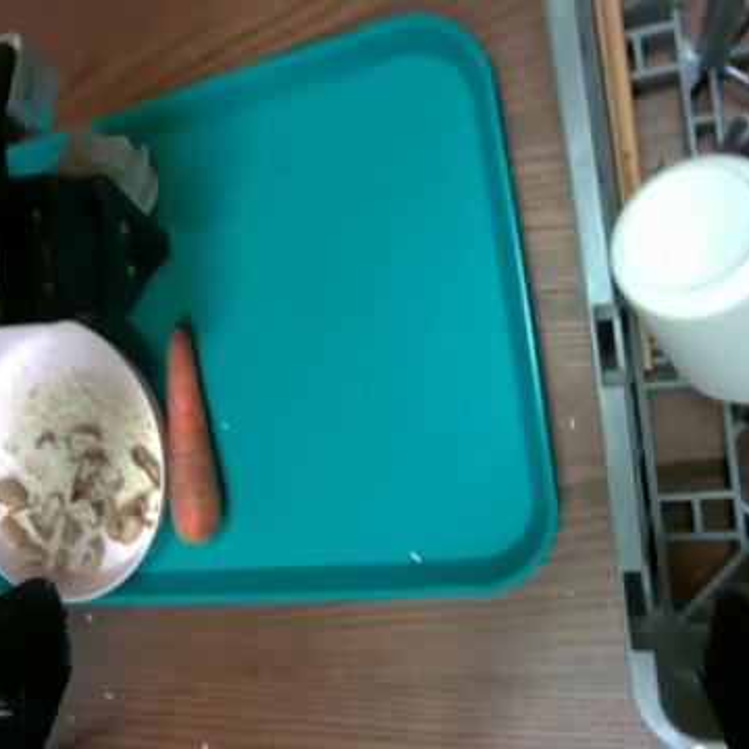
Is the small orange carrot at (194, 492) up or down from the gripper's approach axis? Down.
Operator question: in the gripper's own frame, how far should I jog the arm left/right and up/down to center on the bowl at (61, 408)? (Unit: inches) 8.4 inches to the left, 5.3 inches down.
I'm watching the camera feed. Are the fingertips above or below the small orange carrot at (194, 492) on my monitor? Below.
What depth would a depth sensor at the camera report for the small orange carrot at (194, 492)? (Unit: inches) Roughly 15.4 inches.
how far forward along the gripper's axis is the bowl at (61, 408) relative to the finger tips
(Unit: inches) Roughly 12.5 inches.
